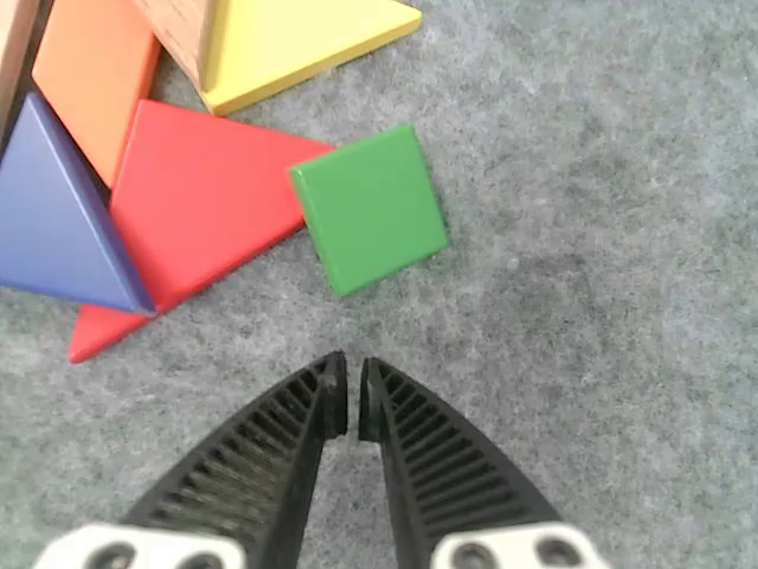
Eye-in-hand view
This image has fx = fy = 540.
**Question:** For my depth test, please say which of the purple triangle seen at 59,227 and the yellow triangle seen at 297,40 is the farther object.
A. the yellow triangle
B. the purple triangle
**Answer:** A. the yellow triangle

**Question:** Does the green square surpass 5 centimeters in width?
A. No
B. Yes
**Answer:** A. No

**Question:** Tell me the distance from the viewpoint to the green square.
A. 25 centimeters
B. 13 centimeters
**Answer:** B. 13 centimeters

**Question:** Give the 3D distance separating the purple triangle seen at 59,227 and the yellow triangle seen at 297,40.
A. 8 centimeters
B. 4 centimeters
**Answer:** A. 8 centimeters

